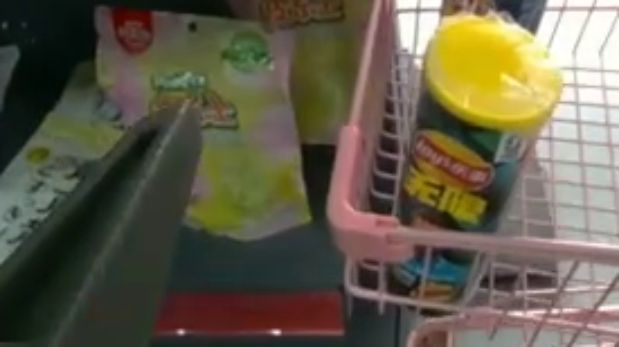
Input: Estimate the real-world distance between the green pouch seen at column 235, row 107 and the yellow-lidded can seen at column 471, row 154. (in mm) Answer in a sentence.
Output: The Euclidean distance from the green pouch seen at column 235, row 107 to the yellow-lidded can seen at column 471, row 154 measures 274 millimetres.
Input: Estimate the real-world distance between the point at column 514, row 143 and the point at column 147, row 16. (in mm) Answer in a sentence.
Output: The Euclidean distance from the point at column 514, row 143 to the point at column 147, row 16 measures 356 millimetres.
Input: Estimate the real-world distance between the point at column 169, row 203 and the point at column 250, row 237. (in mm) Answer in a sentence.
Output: The Euclidean distance from the point at column 169, row 203 to the point at column 250, row 237 measures 564 millimetres.
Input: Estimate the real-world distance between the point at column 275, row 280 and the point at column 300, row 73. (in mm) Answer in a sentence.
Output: The Euclidean distance from the point at column 275, row 280 to the point at column 300, row 73 measures 190 millimetres.
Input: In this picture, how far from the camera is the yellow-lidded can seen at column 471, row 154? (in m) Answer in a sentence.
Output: The range from the camera to the yellow-lidded can seen at column 471, row 154 is 0.349 metres.
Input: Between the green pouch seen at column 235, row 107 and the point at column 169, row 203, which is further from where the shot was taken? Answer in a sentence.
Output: In this photo, of the point at column 169, row 203 and the green pouch seen at column 235, row 107, the more distant one is the green pouch seen at column 235, row 107.
